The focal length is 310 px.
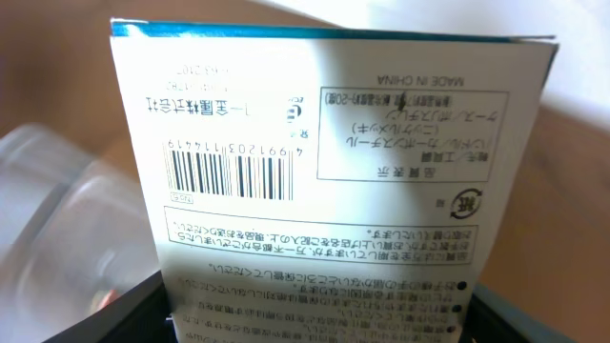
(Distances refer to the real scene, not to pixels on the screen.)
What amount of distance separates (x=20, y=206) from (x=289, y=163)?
0.454 meters

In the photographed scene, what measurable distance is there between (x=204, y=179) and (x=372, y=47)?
1.62 inches

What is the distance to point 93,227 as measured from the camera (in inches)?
14.13

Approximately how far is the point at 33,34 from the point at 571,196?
71.4cm

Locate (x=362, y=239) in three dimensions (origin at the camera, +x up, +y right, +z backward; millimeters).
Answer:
(-15, 13, -66)

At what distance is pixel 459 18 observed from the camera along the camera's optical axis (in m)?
0.315

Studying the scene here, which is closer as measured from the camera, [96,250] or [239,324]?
[239,324]

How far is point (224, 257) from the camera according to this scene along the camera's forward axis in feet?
0.232

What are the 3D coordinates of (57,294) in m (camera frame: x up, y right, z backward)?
(-0.140, -0.275, -0.344)

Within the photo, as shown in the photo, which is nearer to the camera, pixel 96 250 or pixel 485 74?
pixel 485 74

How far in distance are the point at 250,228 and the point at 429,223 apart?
0.124 ft

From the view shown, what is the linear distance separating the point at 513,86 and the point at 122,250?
1.315 feet

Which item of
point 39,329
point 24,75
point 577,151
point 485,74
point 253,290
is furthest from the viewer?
point 24,75

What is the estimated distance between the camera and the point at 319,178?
0.202 ft

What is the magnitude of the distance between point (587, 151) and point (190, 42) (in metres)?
0.483

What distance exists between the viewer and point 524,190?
1.190 ft

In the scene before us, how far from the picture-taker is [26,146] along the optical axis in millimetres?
381

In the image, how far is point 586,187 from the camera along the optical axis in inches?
14.26

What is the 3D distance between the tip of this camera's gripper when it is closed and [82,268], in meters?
0.366

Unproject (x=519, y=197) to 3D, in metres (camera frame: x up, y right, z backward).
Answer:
(-0.032, 0.256, -0.361)

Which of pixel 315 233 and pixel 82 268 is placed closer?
pixel 315 233

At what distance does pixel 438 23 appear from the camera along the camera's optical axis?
0.330m

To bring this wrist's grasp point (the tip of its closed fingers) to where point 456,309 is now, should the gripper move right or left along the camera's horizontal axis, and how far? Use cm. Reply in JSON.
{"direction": "right", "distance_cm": 3.5}

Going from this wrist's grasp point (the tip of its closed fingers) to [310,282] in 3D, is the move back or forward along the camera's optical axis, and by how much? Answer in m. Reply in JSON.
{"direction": "back", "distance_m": 0.024}

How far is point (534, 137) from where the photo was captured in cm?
37.5

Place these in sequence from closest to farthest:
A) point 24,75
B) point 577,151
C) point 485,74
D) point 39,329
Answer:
point 485,74 → point 39,329 → point 577,151 → point 24,75

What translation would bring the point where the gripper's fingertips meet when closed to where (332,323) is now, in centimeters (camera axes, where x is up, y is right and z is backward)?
(-0.2, 0.7, 2.0)
